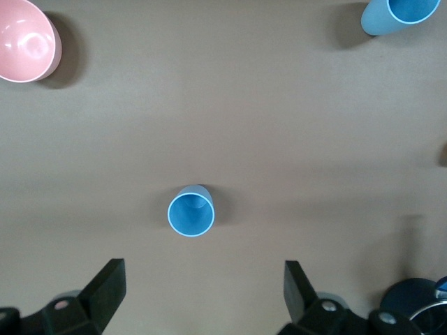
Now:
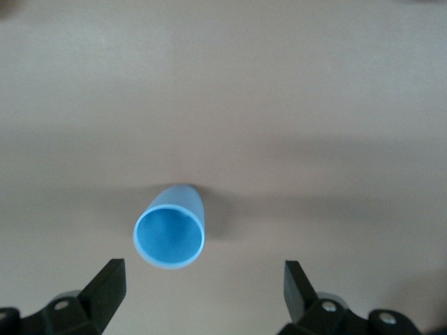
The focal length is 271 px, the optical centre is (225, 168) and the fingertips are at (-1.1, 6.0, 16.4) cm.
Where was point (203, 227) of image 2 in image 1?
[214, 210]
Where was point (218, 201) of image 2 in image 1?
[223, 195]
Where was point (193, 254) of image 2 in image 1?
[207, 226]
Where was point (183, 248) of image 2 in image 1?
[200, 224]
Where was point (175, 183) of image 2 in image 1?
[191, 185]
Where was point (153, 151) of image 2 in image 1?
[173, 162]
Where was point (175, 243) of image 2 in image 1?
[194, 222]
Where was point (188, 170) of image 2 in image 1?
[200, 175]
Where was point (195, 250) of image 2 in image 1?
[208, 223]
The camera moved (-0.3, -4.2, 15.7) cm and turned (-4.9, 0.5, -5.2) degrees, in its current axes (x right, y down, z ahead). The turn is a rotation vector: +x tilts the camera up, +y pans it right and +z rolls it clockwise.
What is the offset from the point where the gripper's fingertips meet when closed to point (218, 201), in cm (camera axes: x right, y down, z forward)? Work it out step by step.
In image 1: (223, 195)
Lens distortion: small
Corrected for the turn = (223, 195) rotated by (4.9, -0.5, 5.2) degrees = (219, 171)
Disparity in y = 171 − 201 = -30 px
Pixels from centre = 171 − 168 = 3 px
Depth = (focal length × move down − pixels from centre × move ahead) / disparity = (271 × (-4.2) − 3 × 15.7) / (-30) = (-1138.2 − 47.1) / (-30) = -1185.3 / (-30) = 39.5 cm
Right of the camera = (x − centre x) × depth / focal length = (218 − 225) × 39.5 / 271 = -1.0 cm
Down from the camera = (y − centre y) × depth / focal length = (201 − 168) × 39.5 / 271 = 4.8 cm
From the fingertips = (right, down, depth) − fingertips = (-1.0, 4.8, 39.5) − (-1.1, 6.0, 16.4) = (0.1, -1.2, 23.1) cm
Between the fingers? no
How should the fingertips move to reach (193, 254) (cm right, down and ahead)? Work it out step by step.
In image 1: (207, 226)
Lens distortion: small
Corrected for the turn = (207, 226) rotated by (4.9, -0.5, 5.2) degrees = (201, 200)
Disparity in y = 200 − 254 = -54 px
Pixels from centre = 200 − 168 = 32 px
Depth = (focal length × move down − pixels from centre × move ahead) / disparity = (271 × (-4.2) − 32 × 15.7) / (-54) = (-1138.2 − 502.4) / (-54) = -1640.6 / (-54) = 30.4 cm
Right of the camera = (x − centre x) × depth / focal length = (193 − 225) × 30.4 / 271 = -3.6 cm
Down from the camera = (y − centre y) × depth / focal length = (254 − 168) × 30.4 / 271 = 9.6 cm
From the fingertips = (right, down, depth) − fingertips = (-3.6, 9.6, 30.4) − (-1.1, 6.0, 16.4) = (-2.5, 3.6, 14.0) cm
Between the fingers? no
